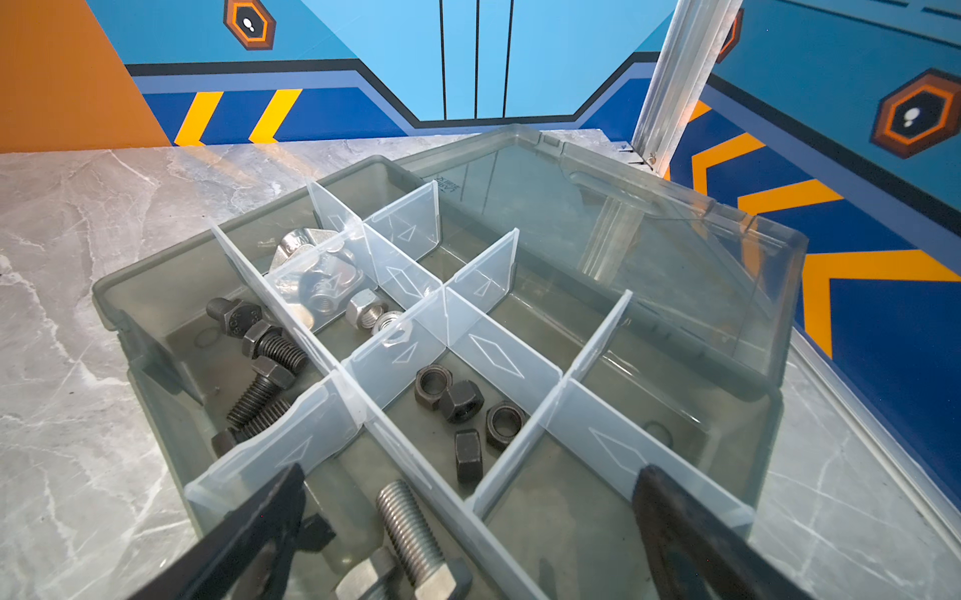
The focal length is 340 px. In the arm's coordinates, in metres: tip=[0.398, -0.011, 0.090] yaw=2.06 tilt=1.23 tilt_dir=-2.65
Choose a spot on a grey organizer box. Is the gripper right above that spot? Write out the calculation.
Grey organizer box: at (635, 378)
Spot straight below the gripper: (466, 504)
Offset right in the picture ≈ 0.102 m
Offset up in the picture ≈ 0.074 m
Picture right, in the arm's axes = (cos(yaw), sin(yaw)) = (cos(2.06), sin(2.06)) = (-0.470, 0.883)
Picture up, in the arm's axes = (-sin(yaw), cos(yaw)) = (-0.883, -0.470)
Move = offset right · picture right + offset up · picture up = 0.102 · (-0.470, 0.883) + 0.074 · (-0.883, -0.470) = (-0.113, 0.055) m
Target = tip + move = (0.398, -0.011) + (-0.113, 0.055) = (0.285, 0.044) m
Length of the move = √((-0.113)² + 0.055²) = 0.126 m
Lined up (within 0.02 m)? 0.126 ≥ 0.02, so no
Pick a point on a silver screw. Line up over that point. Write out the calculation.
Silver screw: at (418, 551)
Spot straight below the gripper: (466, 504)
Offset right in the picture ≈ -0.019 m
Offset up in the picture ≈ -0.007 m
Picture right, in the arm's axes = (cos(yaw), sin(yaw)) = (cos(2.06), sin(2.06)) = (-0.470, 0.883)
Picture up, in the arm's axes = (-sin(yaw), cos(yaw)) = (-0.883, -0.470)
Move = offset right · picture right + offset up · picture up = -0.019 · (-0.470, 0.883) + (-0.007) · (-0.883, -0.470) = (0.015, -0.013) m
Target = tip + move = (0.398, -0.011) + (0.015, -0.013) = (0.413, -0.024) m
Length of the move = √(0.015² + (-0.013)²) = 0.01985 m
Lined up before moving (within 0.02 m)? 0.01985 < 0.02, so yes
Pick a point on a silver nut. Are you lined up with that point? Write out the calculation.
Silver nut: at (368, 305)
Spot straight below the gripper: (466, 504)
Offset right in the picture ≈ -0.060 m
Offset up in the picture ≈ 0.109 m
Picture right, in the arm's axes = (cos(yaw), sin(yaw)) = (cos(2.06), sin(2.06)) = (-0.470, 0.883)
Picture up, in the arm's axes = (-sin(yaw), cos(yaw)) = (-0.883, -0.470)
Move = offset right · picture right + offset up · picture up = -0.060 · (-0.470, 0.883) + 0.109 · (-0.883, -0.470) = (-0.068, -0.104) m
Target = tip + move = (0.398, -0.011) + (-0.068, -0.104) = (0.330, -0.115) m
Length of the move = √((-0.068)² + (-0.104)²) = 0.124 m
Lined up (within 0.02 m)? 0.124 ≥ 0.02, so no
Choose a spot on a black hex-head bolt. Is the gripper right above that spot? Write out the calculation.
Black hex-head bolt: at (238, 313)
Spot straight below the gripper: (466, 504)
Offset right in the picture ≈ -0.138 m
Offset up in the picture ≈ 0.104 m
Picture right, in the arm's axes = (cos(yaw), sin(yaw)) = (cos(2.06), sin(2.06)) = (-0.470, 0.883)
Picture up, in the arm's axes = (-sin(yaw), cos(yaw)) = (-0.883, -0.470)
Move = offset right · picture right + offset up · picture up = -0.138 · (-0.470, 0.883) + 0.104 · (-0.883, -0.470) = (-0.027, -0.171) m
Target = tip + move = (0.398, -0.011) + (-0.027, -0.171) = (0.371, -0.182) m
Length of the move = √((-0.027)² + (-0.171)²) = 0.173 m
Lined up (within 0.02 m)? 0.173 ≥ 0.02, so no
